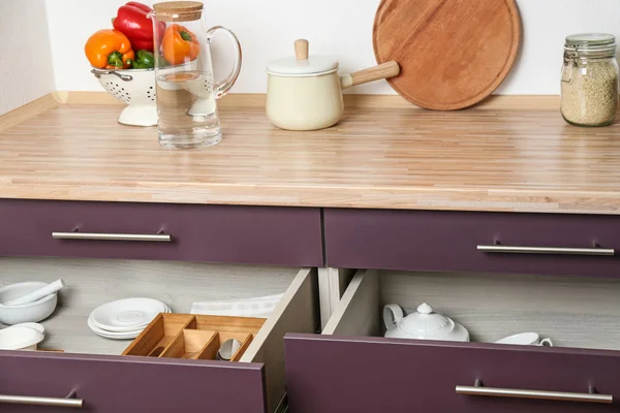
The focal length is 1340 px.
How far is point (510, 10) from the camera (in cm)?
278.8
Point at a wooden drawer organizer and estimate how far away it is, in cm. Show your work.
Position in the image: (193, 336)
Edges: (127, 347), (261, 326)
Span in pixels = sqrt((261 - 127)**2 + (347 - 326)**2) = 136 px
Actual span ~ 26.4 cm
Depth = focal length * actual span / span in pixels = 1340 * 26.4 / 136 = 260.1 cm
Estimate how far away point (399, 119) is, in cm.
283.4
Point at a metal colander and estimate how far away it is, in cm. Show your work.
Position in the image: (137, 91)
Edges: (107, 92), (211, 85)
Span in pixels = sqrt((211 - 107)**2 + (92 - 85)**2) = 104 px
Actual span ~ 21.8 cm
Depth = focal length * actual span / span in pixels = 1340 * 21.8 / 104 = 280.9 cm
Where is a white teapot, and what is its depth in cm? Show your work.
Position in the image: (422, 324)
Edges: (383, 318), (468, 332)
Span in pixels = sqrt((468 - 383)**2 + (332 - 318)**2) = 86 px
Actual span ~ 16.6 cm
Depth = focal length * actual span / span in pixels = 1340 * 16.6 / 86 = 258.7 cm
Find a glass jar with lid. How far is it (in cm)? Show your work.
Position in the image: (590, 80)
Edges: (589, 125), (591, 33)
Span in pixels = sqrt((591 - 589)**2 + (125 - 33)**2) = 92 px
Actual span ~ 18.2 cm
Depth = focal length * actual span / span in pixels = 1340 * 18.2 / 92 = 265.1 cm
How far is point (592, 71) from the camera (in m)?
2.633
